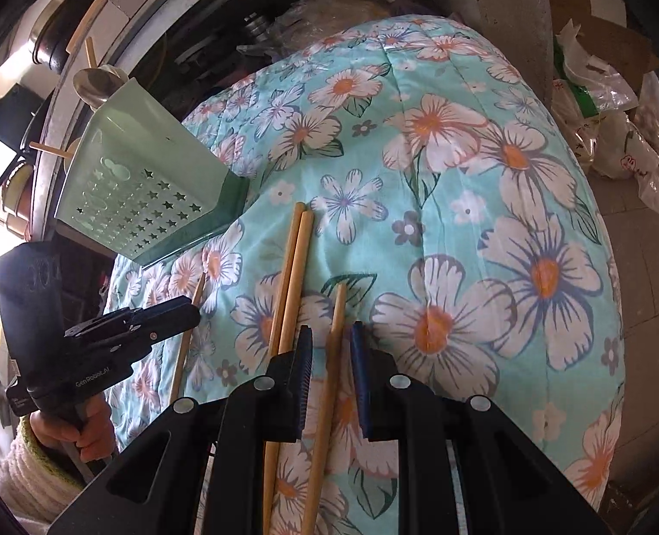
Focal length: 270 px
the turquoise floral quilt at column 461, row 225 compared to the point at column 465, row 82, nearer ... the turquoise floral quilt at column 461, row 225
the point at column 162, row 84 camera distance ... 599 millimetres
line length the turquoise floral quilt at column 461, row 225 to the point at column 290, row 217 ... 98 millimetres
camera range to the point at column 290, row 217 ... 158 millimetres
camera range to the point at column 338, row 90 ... 187 millimetres
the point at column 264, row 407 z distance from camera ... 70 millimetres
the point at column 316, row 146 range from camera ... 170 millimetres
